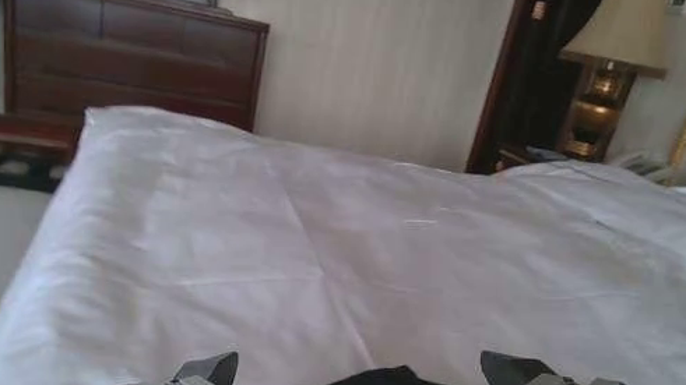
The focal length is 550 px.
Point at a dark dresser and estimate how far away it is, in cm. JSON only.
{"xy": [87, 45], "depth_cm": 251.9}
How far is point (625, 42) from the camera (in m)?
2.191
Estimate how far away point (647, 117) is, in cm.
242.6
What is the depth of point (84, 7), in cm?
245.9
